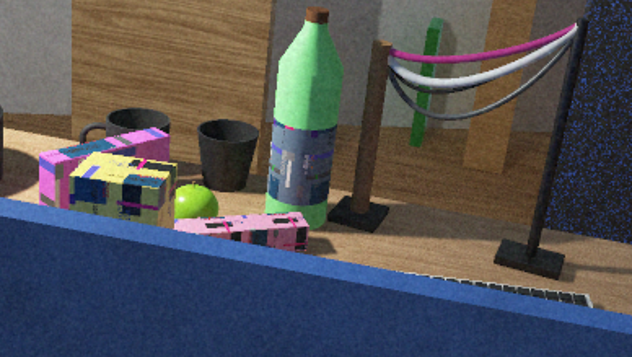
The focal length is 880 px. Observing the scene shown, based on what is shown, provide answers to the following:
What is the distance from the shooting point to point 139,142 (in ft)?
4.186

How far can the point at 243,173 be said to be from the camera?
4.427 ft

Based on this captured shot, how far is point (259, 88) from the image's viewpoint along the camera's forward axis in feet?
9.268

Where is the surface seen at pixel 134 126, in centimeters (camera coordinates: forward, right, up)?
(142.2, -27.9, 8.2)

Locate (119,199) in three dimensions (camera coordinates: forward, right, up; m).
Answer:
(0.984, -0.208, -0.022)

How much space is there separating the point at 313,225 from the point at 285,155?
11.6 centimetres

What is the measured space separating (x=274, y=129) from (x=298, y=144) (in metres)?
0.045

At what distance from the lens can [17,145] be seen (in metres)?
1.431

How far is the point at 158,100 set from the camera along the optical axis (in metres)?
2.919

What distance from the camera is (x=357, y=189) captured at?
1.286m

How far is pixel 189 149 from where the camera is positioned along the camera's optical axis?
2.964 meters

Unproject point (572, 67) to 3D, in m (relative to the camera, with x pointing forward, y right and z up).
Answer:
(1.107, 0.333, 0.144)

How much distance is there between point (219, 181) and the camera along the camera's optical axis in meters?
1.343

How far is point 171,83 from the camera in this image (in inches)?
113.62
